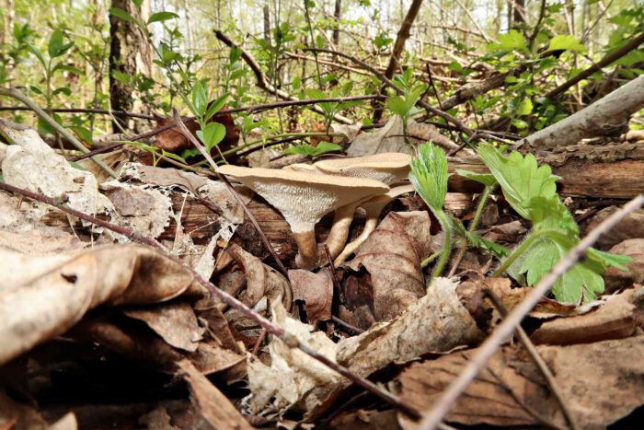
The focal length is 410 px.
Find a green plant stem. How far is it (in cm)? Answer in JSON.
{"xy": [472, 227], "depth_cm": 12.2}
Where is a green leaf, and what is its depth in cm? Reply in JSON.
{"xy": [519, 177], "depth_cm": 10.1}
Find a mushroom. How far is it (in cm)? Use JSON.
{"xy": [304, 200], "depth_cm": 13.1}
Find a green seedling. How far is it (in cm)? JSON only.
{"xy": [546, 228], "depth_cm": 9.6}
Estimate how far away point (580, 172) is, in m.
0.138
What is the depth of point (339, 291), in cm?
12.8
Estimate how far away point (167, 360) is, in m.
0.078
